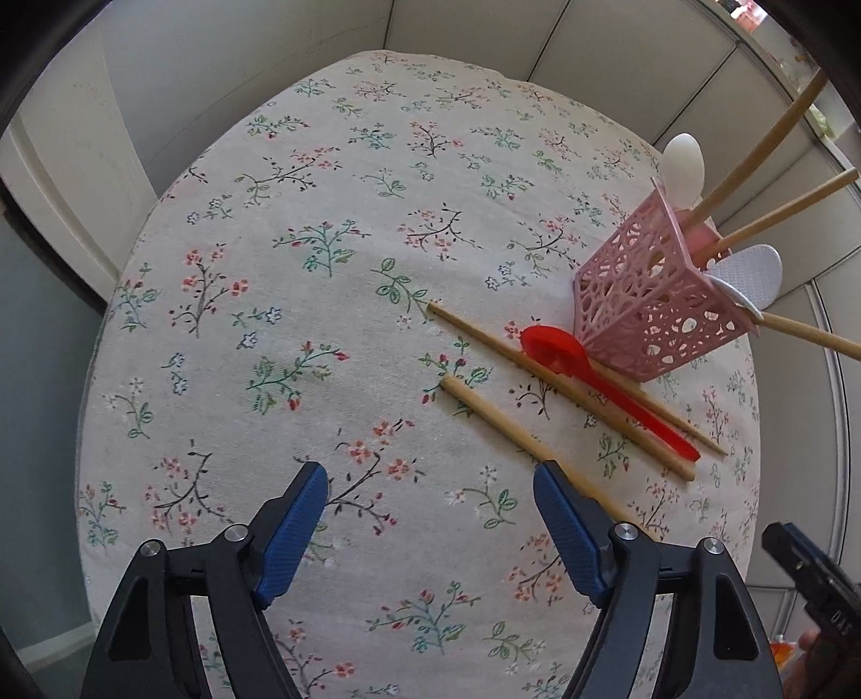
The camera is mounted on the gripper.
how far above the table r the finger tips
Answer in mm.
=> 32
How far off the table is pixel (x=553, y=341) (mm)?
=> 19
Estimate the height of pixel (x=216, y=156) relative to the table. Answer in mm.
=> 15
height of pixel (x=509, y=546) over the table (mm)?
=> 0
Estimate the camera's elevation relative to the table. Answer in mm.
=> 164
